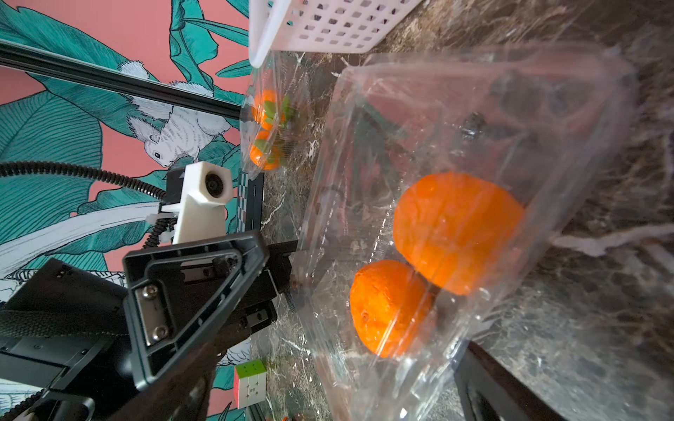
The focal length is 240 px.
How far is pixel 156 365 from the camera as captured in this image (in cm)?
11.4

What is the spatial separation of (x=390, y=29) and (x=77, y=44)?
2.246 ft

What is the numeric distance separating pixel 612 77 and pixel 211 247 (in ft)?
0.639

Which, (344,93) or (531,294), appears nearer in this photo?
(531,294)

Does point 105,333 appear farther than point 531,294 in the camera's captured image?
Yes

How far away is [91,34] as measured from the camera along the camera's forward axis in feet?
1.566

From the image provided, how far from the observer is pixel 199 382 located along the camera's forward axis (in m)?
0.083

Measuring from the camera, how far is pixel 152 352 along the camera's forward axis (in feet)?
0.373

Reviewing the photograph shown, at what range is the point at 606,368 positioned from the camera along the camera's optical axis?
0.095 meters

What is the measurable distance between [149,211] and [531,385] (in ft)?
2.425

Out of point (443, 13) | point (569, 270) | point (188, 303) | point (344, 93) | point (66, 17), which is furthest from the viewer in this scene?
point (66, 17)

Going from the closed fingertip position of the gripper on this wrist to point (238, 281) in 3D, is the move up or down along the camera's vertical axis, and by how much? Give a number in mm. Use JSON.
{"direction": "up", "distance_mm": 19}

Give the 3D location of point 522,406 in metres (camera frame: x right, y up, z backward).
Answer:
(0.050, -0.047, -0.063)

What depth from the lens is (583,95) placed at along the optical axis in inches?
4.10

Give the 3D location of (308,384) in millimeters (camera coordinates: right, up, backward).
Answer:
(-35, -217, -326)

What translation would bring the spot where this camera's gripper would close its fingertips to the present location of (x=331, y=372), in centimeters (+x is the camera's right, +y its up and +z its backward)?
(-0.3, -11.8, -17.8)

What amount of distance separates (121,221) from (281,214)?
1.380 ft

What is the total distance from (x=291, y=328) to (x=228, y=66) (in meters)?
0.565

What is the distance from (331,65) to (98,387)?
0.374 meters

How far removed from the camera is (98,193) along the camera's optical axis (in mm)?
547

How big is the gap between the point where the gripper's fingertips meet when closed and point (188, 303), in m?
0.091

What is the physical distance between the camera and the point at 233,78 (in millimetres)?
601

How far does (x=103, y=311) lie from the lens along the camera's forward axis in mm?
174

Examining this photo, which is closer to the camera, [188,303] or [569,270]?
[569,270]

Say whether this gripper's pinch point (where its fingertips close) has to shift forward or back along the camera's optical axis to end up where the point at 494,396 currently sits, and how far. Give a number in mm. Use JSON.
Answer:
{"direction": "back", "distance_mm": 23}

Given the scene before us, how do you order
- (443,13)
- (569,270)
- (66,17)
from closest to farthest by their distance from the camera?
1. (569,270)
2. (443,13)
3. (66,17)

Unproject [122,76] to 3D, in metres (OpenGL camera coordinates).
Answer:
(-0.518, 0.320, -0.578)
